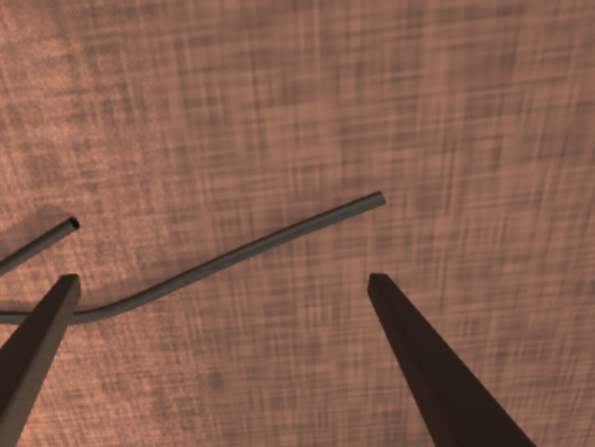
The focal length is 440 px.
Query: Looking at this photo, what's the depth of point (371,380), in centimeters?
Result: 24.0 centimeters.
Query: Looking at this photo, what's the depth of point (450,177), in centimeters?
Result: 19.1 centimeters.
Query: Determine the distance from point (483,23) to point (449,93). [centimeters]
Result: 2.5 centimeters.
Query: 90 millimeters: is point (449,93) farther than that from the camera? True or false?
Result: True.
